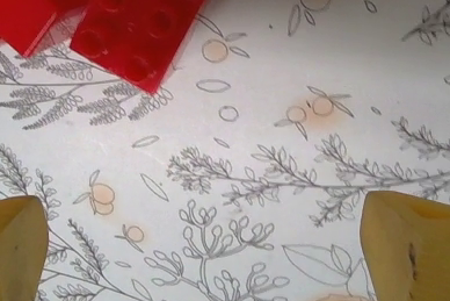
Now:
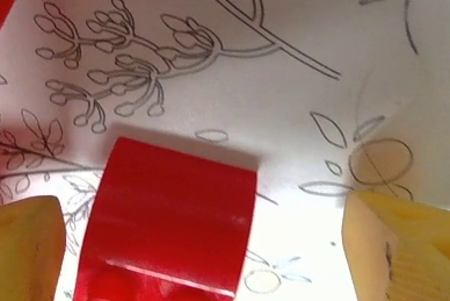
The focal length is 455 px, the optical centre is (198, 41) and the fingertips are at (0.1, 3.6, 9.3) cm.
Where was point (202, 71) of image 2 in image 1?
out of view
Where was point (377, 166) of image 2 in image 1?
out of view
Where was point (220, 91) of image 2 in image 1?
out of view
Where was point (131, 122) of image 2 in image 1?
out of view
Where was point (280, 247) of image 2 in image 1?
[234, 24]
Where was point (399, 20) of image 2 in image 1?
out of view
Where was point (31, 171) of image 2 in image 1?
out of view
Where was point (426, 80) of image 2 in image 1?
out of view
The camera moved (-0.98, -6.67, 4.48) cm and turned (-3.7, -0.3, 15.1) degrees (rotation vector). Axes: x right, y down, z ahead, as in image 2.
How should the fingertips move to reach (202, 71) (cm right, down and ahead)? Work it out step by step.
In image 1: out of view, so can't triangulate
Estimated depth ~ 9.2 cm
Right of the camera = (x - centre x) * depth / focal length = (202 - 198) * 9.2 / 455 = 0.1 cm
Down from the camera = (y - centre y) * depth / focal length = (71 - 41) * 9.2 / 455 = 0.6 cm
Offset = (right, down, depth) - fingertips = (0.1, 0.6, 9.2) - (0.1, 3.6, 9.3) = (0.0, -3.0, -0.1) cm
Is that point where the fingertips would close? no
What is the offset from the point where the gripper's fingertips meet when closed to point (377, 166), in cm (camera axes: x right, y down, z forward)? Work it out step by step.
In image 1: out of view, so can't triangulate
Estimated depth ~ 9.5 cm
Right of the camera = (x - centre x) * depth / focal length = (377 - 198) * 9.5 / 455 = 3.7 cm
Down from the camera = (y - centre y) * depth / focal length = (166 - 41) * 9.5 / 455 = 2.6 cm
Offset = (right, down, depth) - fingertips = (3.7, 2.6, 9.5) - (0.1, 3.6, 9.3) = (3.6, -1.0, 0.2) cm
Is that point where the fingertips would close? maybe
